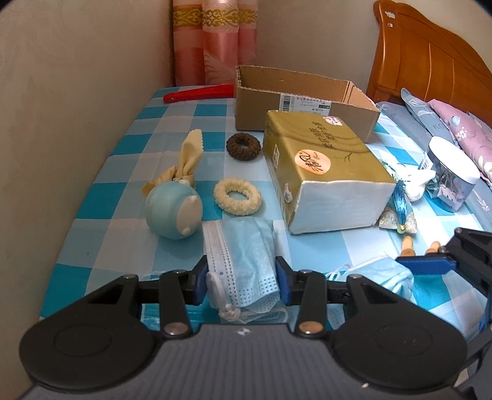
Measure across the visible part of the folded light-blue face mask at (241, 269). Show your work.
Physical size: about 3.9 cm
Edges: (208, 272), (275, 266)
Size in pixels = sqrt((275 - 208)^2 + (272 - 266)^2) = 67 px
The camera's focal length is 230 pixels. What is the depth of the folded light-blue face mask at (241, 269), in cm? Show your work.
Depth = focal length * physical size / size in pixels = 230 * 3.9 / 67 = 13.4 cm
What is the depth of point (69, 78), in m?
0.159
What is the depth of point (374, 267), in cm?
13.5
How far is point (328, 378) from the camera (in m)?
0.039
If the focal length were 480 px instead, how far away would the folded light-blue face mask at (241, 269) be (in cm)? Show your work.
Depth = focal length * physical size / size in pixels = 480 * 3.9 / 67 = 27.9 cm
